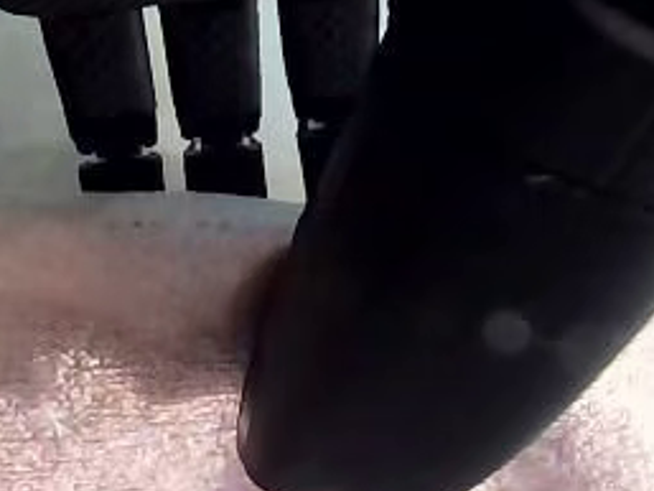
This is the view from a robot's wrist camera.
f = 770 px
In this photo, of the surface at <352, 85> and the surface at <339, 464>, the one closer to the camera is the surface at <339, 464>.
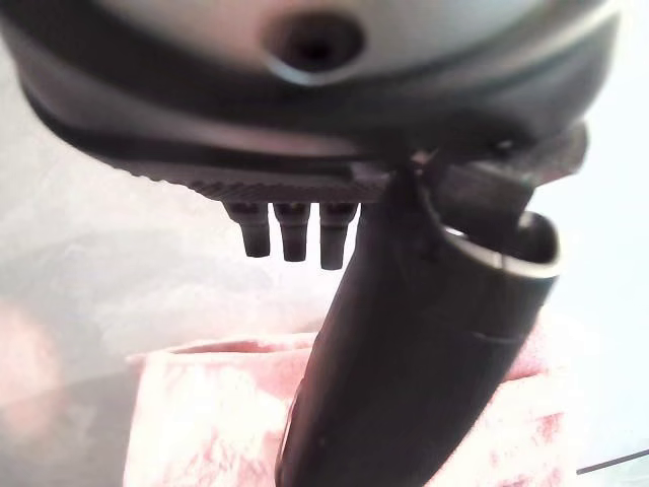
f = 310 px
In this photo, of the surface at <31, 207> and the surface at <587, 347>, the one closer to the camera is the surface at <31, 207>.
